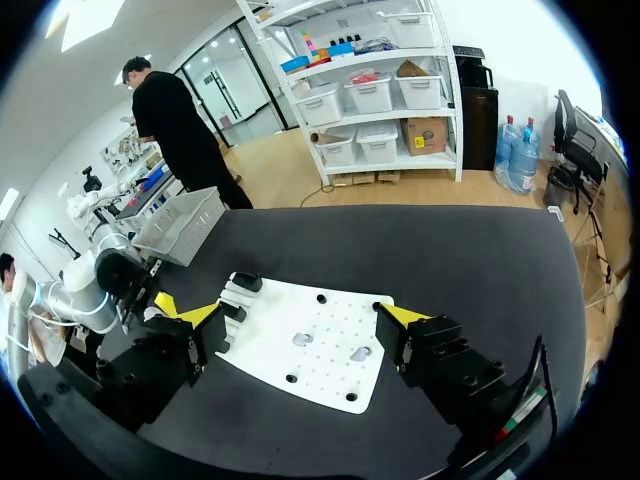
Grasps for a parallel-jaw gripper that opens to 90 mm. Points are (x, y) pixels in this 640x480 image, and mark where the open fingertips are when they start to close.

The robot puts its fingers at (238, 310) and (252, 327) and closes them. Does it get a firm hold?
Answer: Yes

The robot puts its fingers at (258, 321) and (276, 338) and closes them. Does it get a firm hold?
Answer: No

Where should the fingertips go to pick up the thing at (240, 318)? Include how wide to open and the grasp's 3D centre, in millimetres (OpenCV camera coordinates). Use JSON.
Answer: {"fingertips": [[239, 328], [253, 309]], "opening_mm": 40, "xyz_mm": [-97, 134, 304]}

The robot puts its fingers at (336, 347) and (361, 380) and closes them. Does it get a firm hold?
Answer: No

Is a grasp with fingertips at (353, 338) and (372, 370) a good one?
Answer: Yes

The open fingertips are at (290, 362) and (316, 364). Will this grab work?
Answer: No

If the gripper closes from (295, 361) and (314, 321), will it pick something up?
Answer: Yes

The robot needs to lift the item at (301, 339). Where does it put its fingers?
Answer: [[305, 357], [307, 327]]

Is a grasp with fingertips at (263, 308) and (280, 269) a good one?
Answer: No

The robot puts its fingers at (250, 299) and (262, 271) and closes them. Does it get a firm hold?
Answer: Yes

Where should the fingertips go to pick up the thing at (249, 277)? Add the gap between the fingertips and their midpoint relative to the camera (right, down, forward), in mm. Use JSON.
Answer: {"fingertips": [[243, 303], [256, 268]], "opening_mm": 71, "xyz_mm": [-100, 90, 352]}

